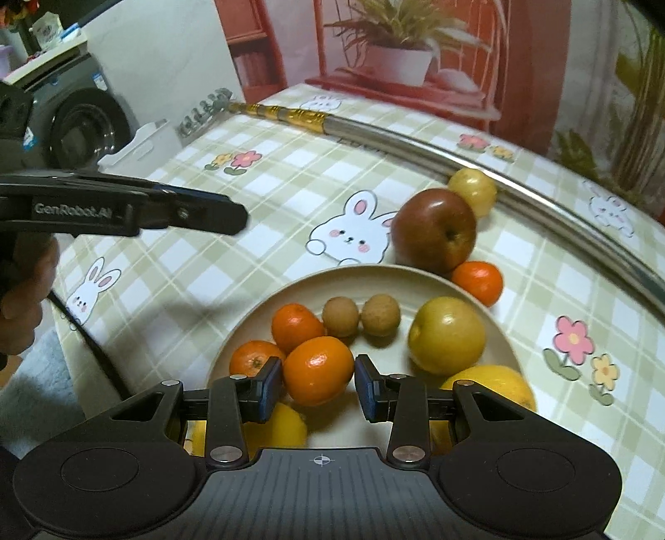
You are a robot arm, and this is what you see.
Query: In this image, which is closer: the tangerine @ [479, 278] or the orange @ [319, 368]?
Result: The orange, it seems.
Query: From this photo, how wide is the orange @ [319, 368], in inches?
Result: Best guess: 1.4 inches.
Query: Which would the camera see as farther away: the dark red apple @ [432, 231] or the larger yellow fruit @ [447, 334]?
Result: I think the dark red apple.
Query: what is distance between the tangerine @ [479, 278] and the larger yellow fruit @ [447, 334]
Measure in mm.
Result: The distance is about 58 millimeters.
